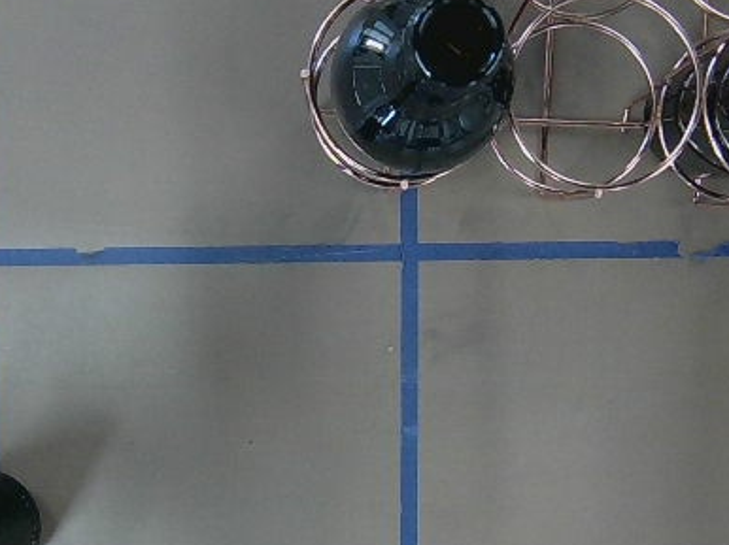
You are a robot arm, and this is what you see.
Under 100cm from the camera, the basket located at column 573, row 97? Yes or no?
Yes.
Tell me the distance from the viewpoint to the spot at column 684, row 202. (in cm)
50.1cm.
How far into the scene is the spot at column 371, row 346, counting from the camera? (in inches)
19.8in.
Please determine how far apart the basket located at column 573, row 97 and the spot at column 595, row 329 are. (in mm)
133mm.
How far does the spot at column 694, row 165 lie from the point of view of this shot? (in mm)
471mm.
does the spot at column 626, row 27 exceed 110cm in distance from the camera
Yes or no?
No.
